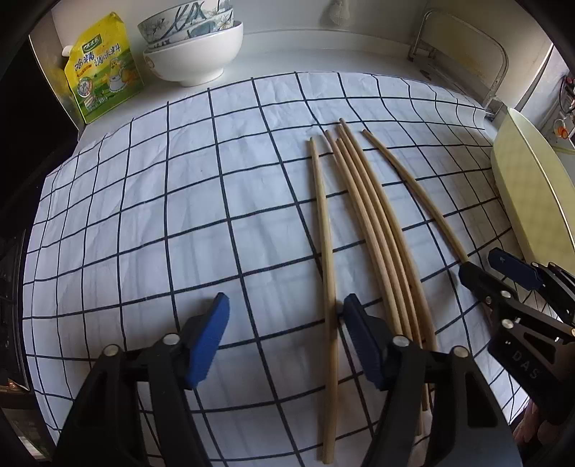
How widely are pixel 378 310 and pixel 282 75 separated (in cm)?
23.5

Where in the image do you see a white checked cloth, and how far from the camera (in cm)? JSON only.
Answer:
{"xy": [151, 222], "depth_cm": 14.2}

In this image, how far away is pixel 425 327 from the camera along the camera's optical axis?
0.370 feet

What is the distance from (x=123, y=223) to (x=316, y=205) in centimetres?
15.2

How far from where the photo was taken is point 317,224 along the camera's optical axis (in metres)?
0.14

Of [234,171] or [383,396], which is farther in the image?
[234,171]

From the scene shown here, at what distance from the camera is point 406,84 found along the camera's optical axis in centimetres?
19.3

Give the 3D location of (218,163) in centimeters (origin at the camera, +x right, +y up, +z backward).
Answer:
(-5.4, 6.1, -16.1)

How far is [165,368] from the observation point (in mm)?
57

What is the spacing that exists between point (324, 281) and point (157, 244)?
0.376 ft

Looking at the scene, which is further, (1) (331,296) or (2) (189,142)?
(2) (189,142)

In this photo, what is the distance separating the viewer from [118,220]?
5.63 inches

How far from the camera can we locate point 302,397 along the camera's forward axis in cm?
10.1

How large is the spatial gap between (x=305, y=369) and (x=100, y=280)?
162 mm

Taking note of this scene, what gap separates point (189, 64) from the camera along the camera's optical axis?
0.17 m

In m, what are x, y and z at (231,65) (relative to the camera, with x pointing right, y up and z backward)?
(-0.084, 0.267, -0.249)

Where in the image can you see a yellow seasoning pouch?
[102,68]

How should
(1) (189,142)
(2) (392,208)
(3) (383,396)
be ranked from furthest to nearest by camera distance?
(1) (189,142) > (2) (392,208) > (3) (383,396)

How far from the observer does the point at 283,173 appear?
0.16 metres
